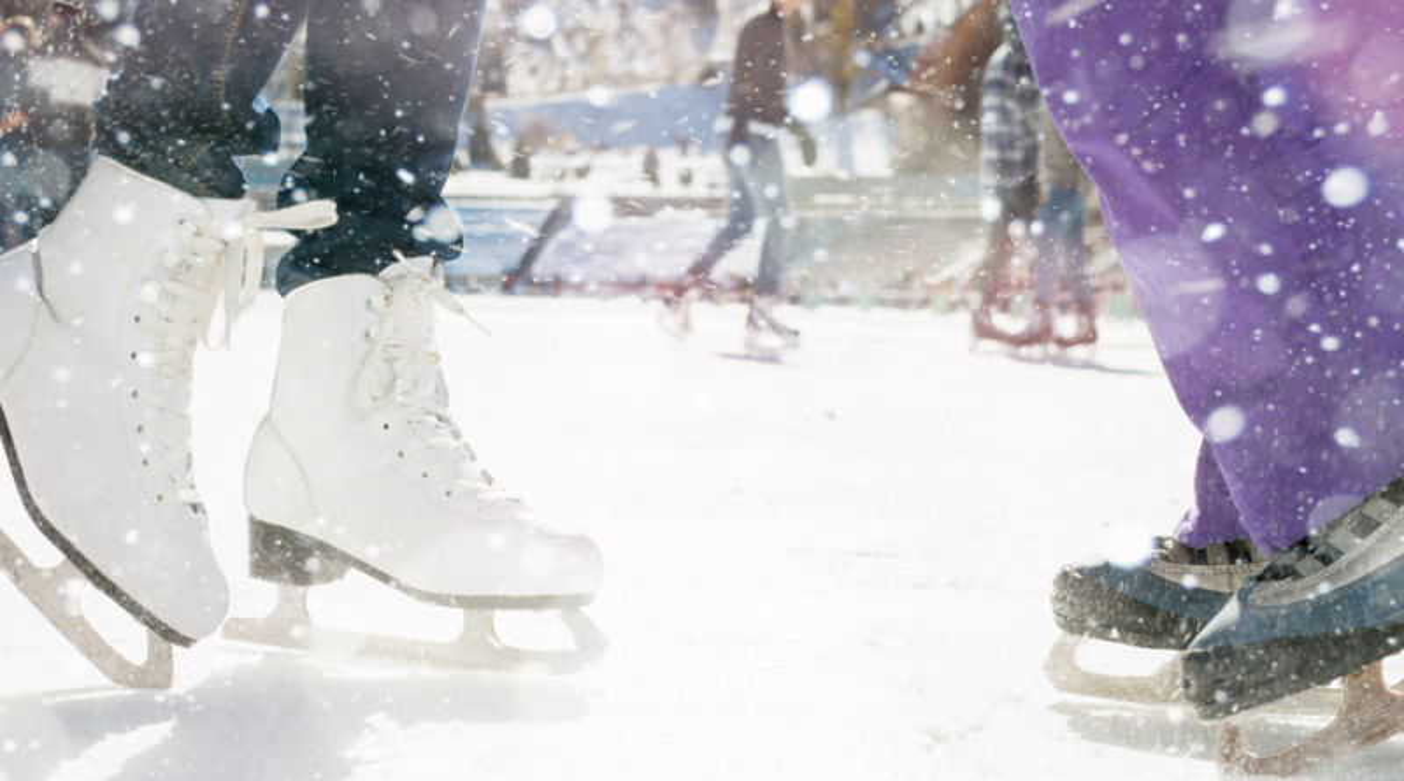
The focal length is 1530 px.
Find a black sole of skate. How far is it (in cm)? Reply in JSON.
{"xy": [334, 566], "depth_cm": 110.4}
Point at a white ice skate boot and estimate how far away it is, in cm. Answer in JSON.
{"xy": [393, 487], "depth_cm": 110.1}
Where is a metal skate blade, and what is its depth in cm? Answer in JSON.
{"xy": [420, 652], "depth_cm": 107.2}
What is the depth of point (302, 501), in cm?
109.5
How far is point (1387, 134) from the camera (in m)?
0.912
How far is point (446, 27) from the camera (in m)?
1.188
